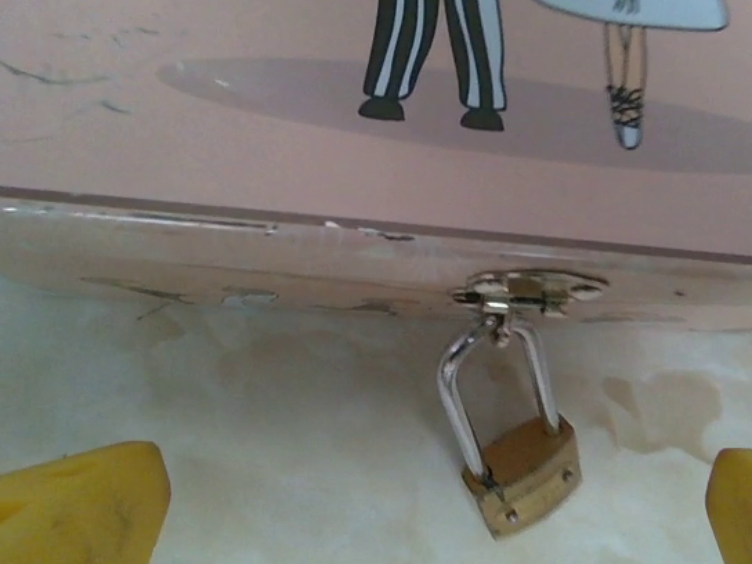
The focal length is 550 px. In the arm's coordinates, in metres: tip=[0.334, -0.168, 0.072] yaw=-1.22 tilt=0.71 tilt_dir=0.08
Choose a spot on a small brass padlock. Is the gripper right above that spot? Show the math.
Small brass padlock: at (524, 476)
Spot straight below the gripper: (389, 446)
Gap right in the image ~ 0.029 m
Gap up in the image ~ -0.005 m
Image right, in the arm's axes = (cos(yaw), sin(yaw)) = (cos(-1.22), sin(-1.22)) = (0.344, -0.939)
Image up, in the arm's axes = (-sin(yaw), cos(yaw)) = (0.939, 0.344)
Move = gap right * image right + gap up * image up = 0.029 * (0.344, -0.939) + (-0.005) * (0.939, 0.344) = (0.005, -0.029) m
New position = tip + move = (0.334, -0.168) + (0.005, -0.029) = (0.339, -0.197) m
Length of the move = sqrt(0.005**2 + (-0.029)**2) = 0.029 m
Lined up (within 0.02 m)? 0.029 >= 0.02, so no
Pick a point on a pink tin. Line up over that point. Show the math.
Pink tin: at (209, 22)
Spot straight below the gripper: (389, 446)
Gap right in the image ~ -0.038 m
Gap up in the image ~ 0.064 m
Image right, in the arm's axes = (cos(yaw), sin(yaw)) = (cos(-1.22), sin(-1.22)) = (0.344, -0.939)
Image up, in the arm's axes = (-sin(yaw), cos(yaw)) = (0.939, 0.344)
Move = gap right * image right + gap up * image up = -0.038 * (0.344, -0.939) + 0.064 * (0.939, 0.344) = (0.047, 0.058) m
New position = tip + move = (0.334, -0.168) + (0.047, 0.058) = (0.381, -0.110) m
Length of the move = sqrt(0.047**2 + 0.058**2) = 0.075 m
Lined up before the move (within 0.02 m)? 0.075 >= 0.02, so no
